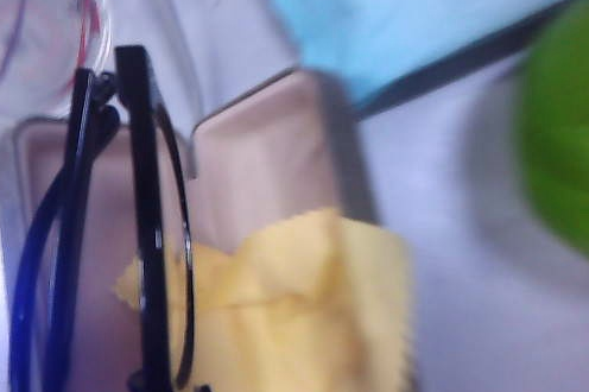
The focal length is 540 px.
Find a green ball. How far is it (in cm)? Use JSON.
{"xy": [557, 118], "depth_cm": 12.3}
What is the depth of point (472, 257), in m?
0.177
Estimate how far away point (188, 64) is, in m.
0.206
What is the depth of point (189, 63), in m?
0.206
